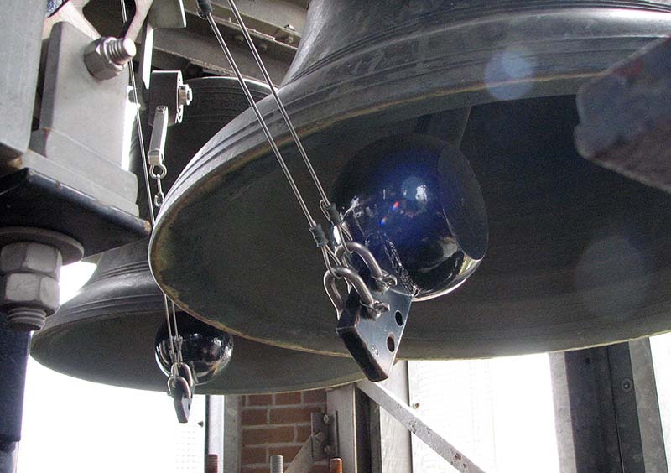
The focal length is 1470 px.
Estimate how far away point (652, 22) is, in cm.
196.2
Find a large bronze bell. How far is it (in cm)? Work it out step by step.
Position in the image: (137, 301)
Opposite edges: (157, 389), (197, 80)
Size in pixels = sqrt((197 - 157)^2 + (389 - 80)^2) = 312 px
Physical size: about 65.3 cm
Depth = focal length * physical size / size in pixels = 1470 * 65.3 / 312 = 307.7 cm
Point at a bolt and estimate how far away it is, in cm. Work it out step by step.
Position in the image: (108, 56)
Opposite edges: (86, 66), (134, 44)
Size in pixels = sqrt((134 - 86)^2 + (66 - 44)^2) = 53 px
Physical size: about 6.9 cm
Depth = focal length * physical size / size in pixels = 1470 * 6.9 / 53 = 191.4 cm
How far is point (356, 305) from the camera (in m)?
1.97
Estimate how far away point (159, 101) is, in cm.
252.5
